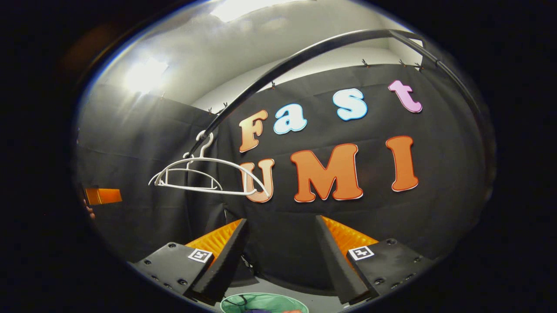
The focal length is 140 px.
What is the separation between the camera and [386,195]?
464 mm

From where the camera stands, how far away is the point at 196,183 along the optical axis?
2.704 ft

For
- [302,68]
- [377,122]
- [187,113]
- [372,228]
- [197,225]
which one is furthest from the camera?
[302,68]

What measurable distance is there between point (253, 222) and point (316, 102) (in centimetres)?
89.8

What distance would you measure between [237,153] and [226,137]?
0.21m

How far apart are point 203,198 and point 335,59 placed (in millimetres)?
2096

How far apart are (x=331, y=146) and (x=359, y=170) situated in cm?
18.6

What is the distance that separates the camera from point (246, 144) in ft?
2.93

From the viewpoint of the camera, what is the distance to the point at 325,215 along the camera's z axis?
57.8cm

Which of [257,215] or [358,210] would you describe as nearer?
[358,210]

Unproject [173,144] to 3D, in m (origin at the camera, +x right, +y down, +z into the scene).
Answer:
(-0.795, -0.128, 0.831)

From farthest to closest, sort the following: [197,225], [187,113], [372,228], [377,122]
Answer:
[187,113], [197,225], [377,122], [372,228]

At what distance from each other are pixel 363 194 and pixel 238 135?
34.50 inches

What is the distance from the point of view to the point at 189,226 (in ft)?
2.32

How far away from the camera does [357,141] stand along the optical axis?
0.58 metres

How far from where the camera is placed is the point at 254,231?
76.7 centimetres

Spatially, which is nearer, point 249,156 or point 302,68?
point 249,156

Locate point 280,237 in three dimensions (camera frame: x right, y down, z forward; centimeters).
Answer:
(0.5, 48.7, 67.0)

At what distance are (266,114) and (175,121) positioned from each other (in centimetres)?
74.4

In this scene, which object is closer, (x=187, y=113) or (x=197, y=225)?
(x=197, y=225)

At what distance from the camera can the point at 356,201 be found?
1.724 feet

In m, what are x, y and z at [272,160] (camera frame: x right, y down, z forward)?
(-0.039, 0.004, 0.770)

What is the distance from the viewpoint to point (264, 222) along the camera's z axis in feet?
2.42
